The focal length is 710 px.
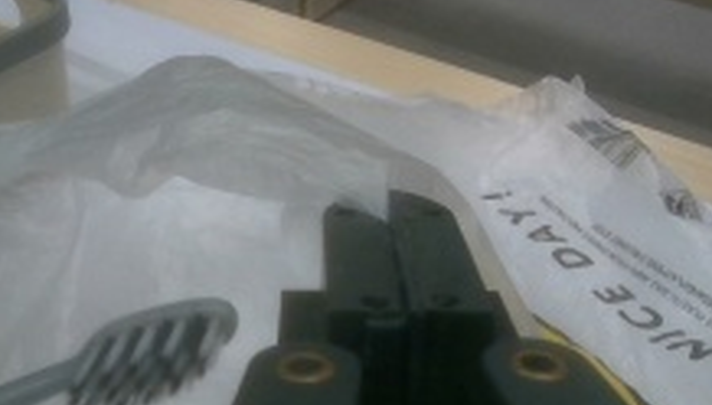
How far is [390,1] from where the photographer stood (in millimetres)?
2172

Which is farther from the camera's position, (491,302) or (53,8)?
(53,8)

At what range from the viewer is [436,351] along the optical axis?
0.08 m

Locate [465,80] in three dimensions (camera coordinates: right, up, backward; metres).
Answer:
(0.080, 0.091, -0.531)

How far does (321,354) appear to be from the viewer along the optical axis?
0.234 ft

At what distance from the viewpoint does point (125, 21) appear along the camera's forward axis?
20.54 inches

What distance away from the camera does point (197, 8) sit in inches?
22.92

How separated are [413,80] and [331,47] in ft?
0.24

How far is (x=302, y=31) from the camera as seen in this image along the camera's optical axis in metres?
0.57

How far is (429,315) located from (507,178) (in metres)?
0.30

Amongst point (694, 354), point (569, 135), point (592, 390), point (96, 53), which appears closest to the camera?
point (592, 390)

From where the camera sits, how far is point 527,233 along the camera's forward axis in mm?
343

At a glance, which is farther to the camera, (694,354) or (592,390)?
(694,354)

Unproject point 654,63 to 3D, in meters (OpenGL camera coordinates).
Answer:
(0.842, 0.394, -2.051)

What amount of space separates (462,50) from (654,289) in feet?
5.75

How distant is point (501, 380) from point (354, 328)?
0.060ft

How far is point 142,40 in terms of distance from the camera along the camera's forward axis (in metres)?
0.50

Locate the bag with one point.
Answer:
(168, 161)
